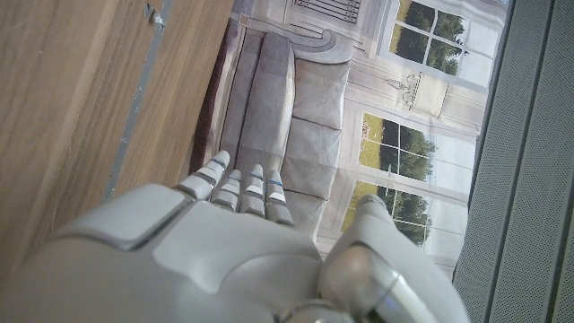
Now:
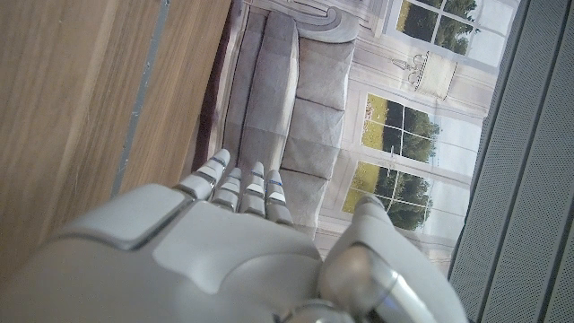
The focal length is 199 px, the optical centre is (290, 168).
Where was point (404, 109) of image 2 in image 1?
[400, 127]
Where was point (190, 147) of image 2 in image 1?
[183, 168]
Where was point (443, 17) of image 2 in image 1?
[433, 40]
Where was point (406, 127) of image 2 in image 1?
[402, 146]
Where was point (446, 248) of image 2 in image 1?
[447, 267]
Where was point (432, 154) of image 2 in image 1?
[429, 172]
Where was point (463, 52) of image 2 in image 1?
[454, 73]
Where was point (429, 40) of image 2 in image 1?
[421, 62]
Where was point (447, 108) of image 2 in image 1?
[441, 126]
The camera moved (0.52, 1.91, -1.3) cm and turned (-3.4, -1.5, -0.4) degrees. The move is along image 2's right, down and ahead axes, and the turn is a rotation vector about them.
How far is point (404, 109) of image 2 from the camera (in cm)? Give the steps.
Match in image 1: (400, 127)
Lens distortion: small
Without the rotation = (400, 127) rotated by (3.4, 1.5, 0.4) degrees = (409, 115)
Shift in y = 115 - 109 = 6 px, too small to triangulate
Depth by eye ~ 61.4 cm
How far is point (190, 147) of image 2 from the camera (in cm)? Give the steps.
Match in image 1: (183, 168)
Lens distortion: small
Without the rotation = (183, 168) rotated by (3.4, 1.5, 0.4) degrees = (189, 156)
Shift in y = 156 - 147 = 9 px, too small to triangulate
Depth by eye ~ 52.9 cm
